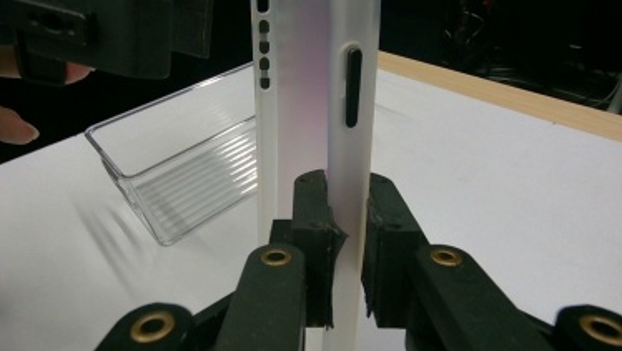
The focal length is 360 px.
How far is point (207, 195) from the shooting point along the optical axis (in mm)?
328

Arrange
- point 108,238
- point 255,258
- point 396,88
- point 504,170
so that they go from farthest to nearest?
1. point 396,88
2. point 504,170
3. point 108,238
4. point 255,258

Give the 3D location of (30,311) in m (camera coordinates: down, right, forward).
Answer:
(0.095, -0.195, 0.248)

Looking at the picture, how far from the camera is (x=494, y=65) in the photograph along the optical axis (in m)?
1.84

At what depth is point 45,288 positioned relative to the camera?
262mm

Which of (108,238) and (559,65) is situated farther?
(559,65)

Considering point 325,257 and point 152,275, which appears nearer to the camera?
point 325,257

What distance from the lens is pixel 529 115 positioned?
15.25 inches

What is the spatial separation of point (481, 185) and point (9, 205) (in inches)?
17.10

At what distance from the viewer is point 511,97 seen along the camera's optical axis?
1.502ft

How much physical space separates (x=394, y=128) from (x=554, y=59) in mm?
1523

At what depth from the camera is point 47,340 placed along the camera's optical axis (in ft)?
0.76

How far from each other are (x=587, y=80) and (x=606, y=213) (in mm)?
1742

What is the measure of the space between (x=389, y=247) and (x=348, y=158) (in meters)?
0.02

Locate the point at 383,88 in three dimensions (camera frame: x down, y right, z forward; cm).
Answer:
(-11.1, 9.3, 46.5)

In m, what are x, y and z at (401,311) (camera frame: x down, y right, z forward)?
(0.029, 0.019, 0.077)

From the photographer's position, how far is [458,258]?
7.0cm

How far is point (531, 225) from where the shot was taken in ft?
0.89

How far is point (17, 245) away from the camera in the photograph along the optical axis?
29.9 centimetres

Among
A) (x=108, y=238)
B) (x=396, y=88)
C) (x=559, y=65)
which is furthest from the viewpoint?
(x=559, y=65)

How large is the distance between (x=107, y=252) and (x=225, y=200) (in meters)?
0.10

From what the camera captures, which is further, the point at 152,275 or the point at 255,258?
the point at 152,275

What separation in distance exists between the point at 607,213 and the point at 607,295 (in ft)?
0.26
